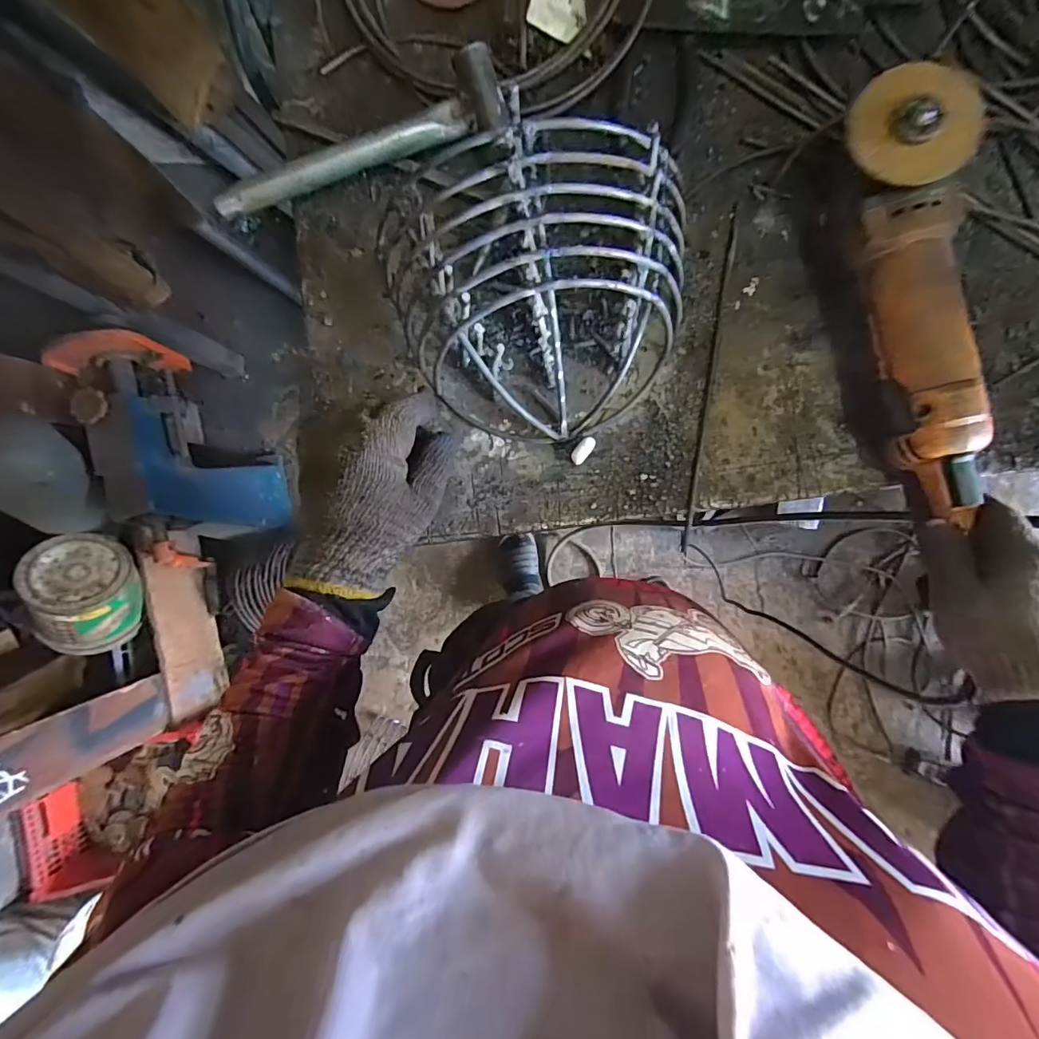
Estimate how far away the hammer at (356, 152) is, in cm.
40.9
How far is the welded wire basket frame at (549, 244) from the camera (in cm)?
36.4
